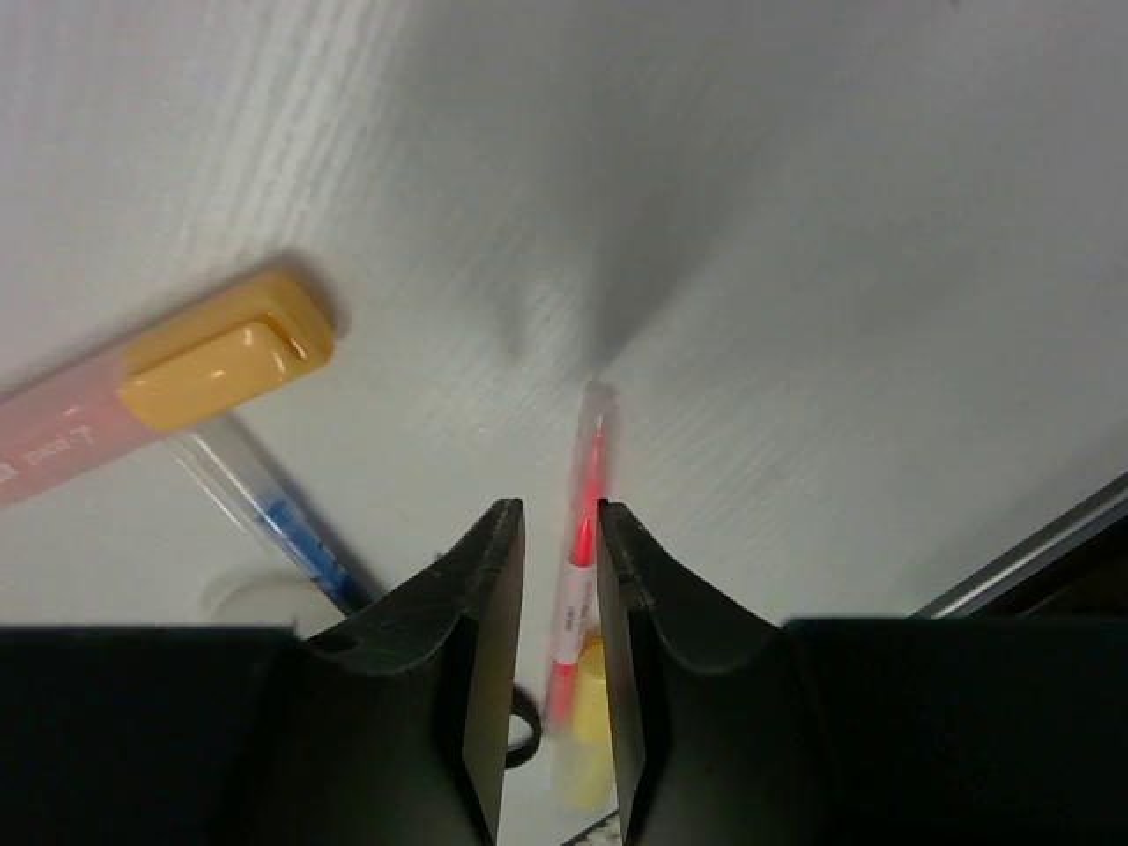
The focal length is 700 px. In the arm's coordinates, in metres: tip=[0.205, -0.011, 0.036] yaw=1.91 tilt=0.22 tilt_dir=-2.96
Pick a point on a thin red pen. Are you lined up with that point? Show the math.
Thin red pen: pixel (591, 459)
Spot straight below the gripper: (554, 416)
Offset right in the image ≈ 0.010 m
Offset up in the image ≈ -0.014 m
Image right, in the arm's axes = (cos(yaw), sin(yaw)) = (cos(1.91), sin(1.91)) = (-0.333, 0.943)
Image up, in the arm's axes = (-sin(yaw), cos(yaw)) = (-0.943, -0.333)
Move = offset right × image right + offset up × image up = 0.010 × (-0.333, 0.943) + (-0.014) × (-0.943, -0.333) = (0.010, 0.014) m
New position = tip + move = (0.205, -0.011) + (0.010, 0.014) = (0.215, 0.003) m
Distance to move = √(0.010² + 0.014²) = 0.017 m
Lined up (within 0.02 m)? 0.017 < 0.02, so yes
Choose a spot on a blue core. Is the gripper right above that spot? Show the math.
Blue core: pixel (265, 504)
Spot straight below the gripper: (554, 416)
Offset right in the image ≈ -0.080 m
Offset up in the image ≈ -0.025 m
Image right, in the arm's axes = (cos(yaw), sin(yaw)) = (cos(1.91), sin(1.91)) = (-0.333, 0.943)
Image up, in the arm's axes = (-sin(yaw), cos(yaw)) = (-0.943, -0.333)
Move = offset right × image right + offset up × image up = -0.080 × (-0.333, 0.943) + (-0.025) × (-0.943, -0.333) = (0.050, -0.067) m
New position = tip + move = (0.205, -0.011) + (0.050, -0.067) = (0.255, -0.078) m
Distance to move = √(0.050² + (-0.067)²) = 0.084 m
Lined up (within 0.02 m)? 0.084 ≥ 0.02, so no
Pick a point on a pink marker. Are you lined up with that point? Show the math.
Pink marker: pixel (55, 450)
Spot straight below the gripper: (554, 416)
Offset right in the image ≈ -0.120 m
Offset up in the image ≈ 0.002 m
Image right, in the arm's axes = (cos(yaw), sin(yaw)) = (cos(1.91), sin(1.91)) = (-0.333, 0.943)
Image up, in the arm's axes = (-sin(yaw), cos(yaw)) = (-0.943, -0.333)
Move = offset right × image right + offset up × image up = -0.120 × (-0.333, 0.943) + 0.002 × (-0.943, -0.333) = (0.038, -0.114) m
New position = tip + move = (0.205, -0.011) + (0.038, -0.114) = (0.243, -0.125) m
Distance to move = √(0.038² + (-0.114)²) = 0.120 m
Lined up (within 0.02 m)? 0.120 ≥ 0.02, so no
